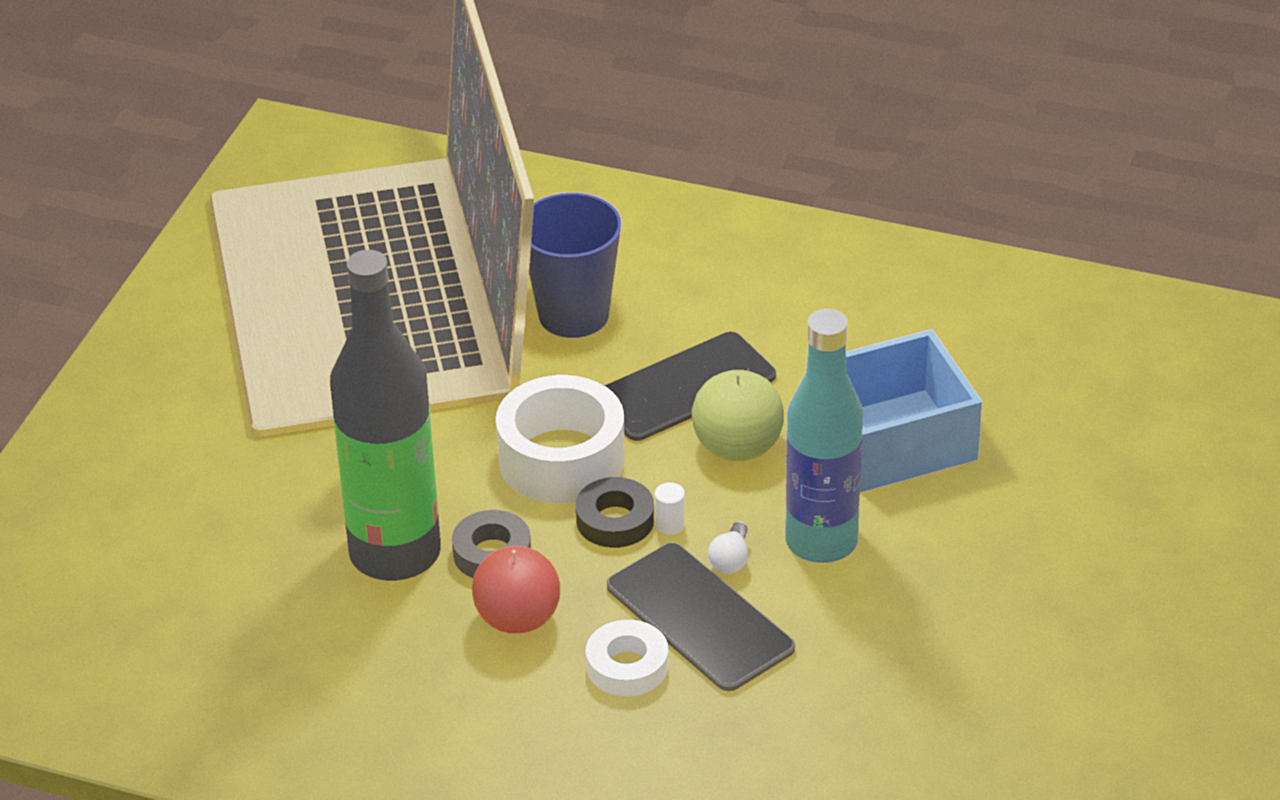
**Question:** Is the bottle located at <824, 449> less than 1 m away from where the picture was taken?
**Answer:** no

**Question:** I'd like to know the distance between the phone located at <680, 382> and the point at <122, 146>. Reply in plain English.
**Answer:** The phone located at <680, 382> and the point at <122, 146> are 1.77 m apart.

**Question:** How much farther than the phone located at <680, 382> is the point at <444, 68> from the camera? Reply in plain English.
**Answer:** Along the optical axis, the point at <444, 68> lies beyond the phone located at <680, 382> by 1.70 m.

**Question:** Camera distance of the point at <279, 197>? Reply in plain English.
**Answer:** Relative to the camera, the point at <279, 197> sits at a depth of 2.90 m.

